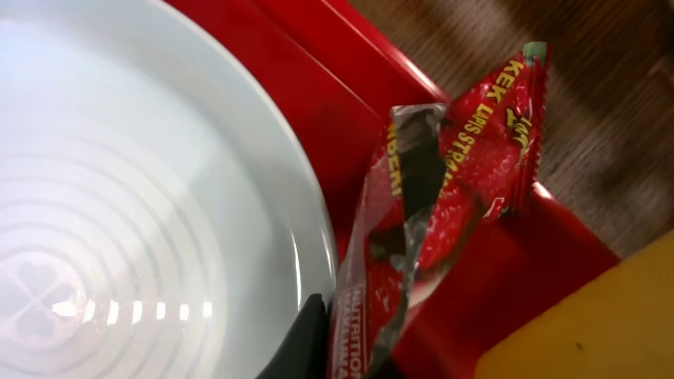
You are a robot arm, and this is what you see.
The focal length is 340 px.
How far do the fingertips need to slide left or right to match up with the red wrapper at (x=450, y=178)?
Right 2.0 centimetres
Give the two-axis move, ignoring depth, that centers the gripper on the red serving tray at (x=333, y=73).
Left 0.0 centimetres and up 5.7 centimetres
